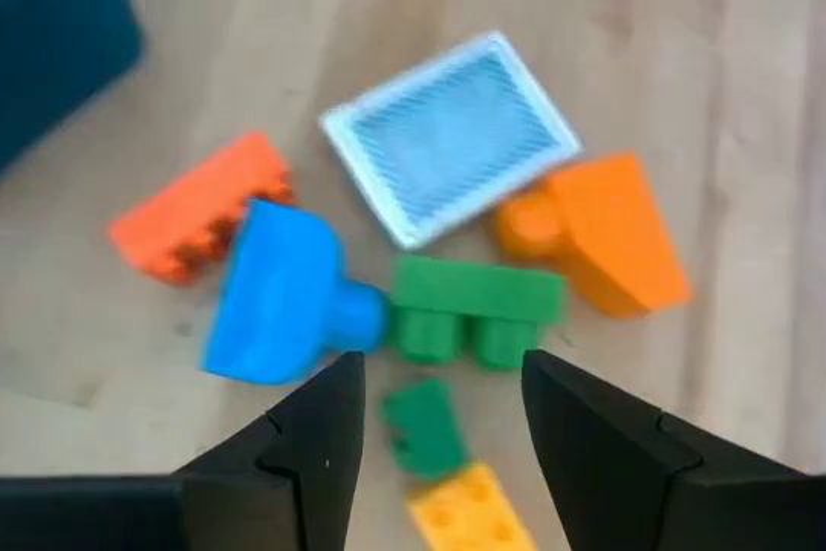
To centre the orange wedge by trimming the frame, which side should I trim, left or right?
Left.
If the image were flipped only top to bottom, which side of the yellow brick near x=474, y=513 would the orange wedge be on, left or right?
Right.
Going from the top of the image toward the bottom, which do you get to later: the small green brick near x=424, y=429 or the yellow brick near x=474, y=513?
The yellow brick.
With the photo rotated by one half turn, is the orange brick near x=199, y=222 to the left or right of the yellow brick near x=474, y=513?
Right.
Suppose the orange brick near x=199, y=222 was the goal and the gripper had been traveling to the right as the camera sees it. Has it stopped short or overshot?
Overshot.
